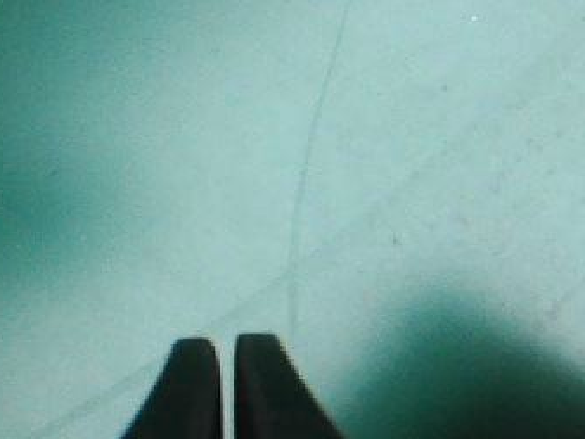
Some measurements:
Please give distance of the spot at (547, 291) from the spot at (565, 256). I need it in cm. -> 1.3 centimeters.
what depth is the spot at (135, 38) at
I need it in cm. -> 23.9 centimeters.
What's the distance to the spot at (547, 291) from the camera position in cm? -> 29.9 centimeters.
